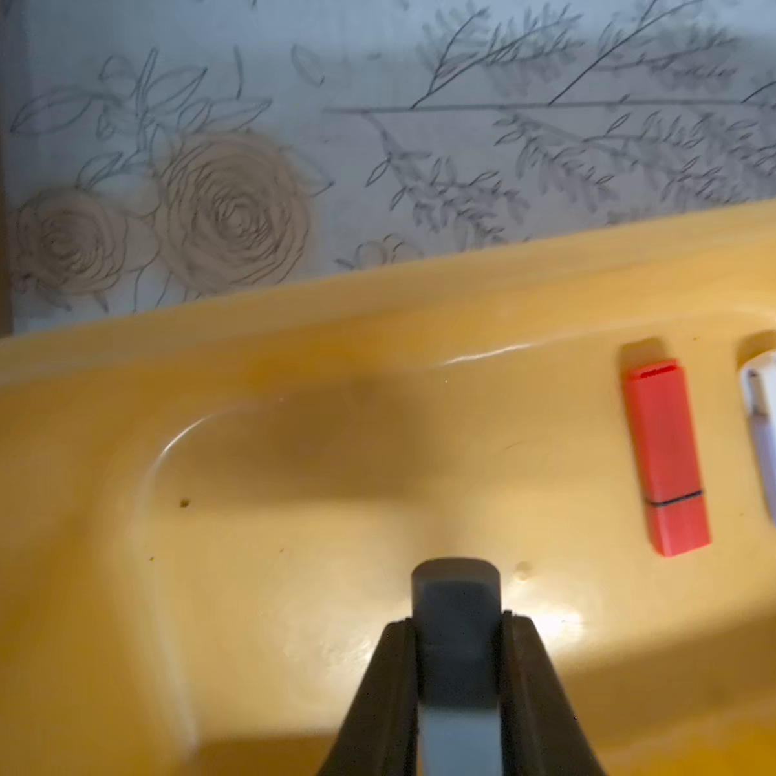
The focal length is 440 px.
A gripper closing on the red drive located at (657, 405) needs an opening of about 1.8 cm.
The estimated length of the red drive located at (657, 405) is 5.4 cm.
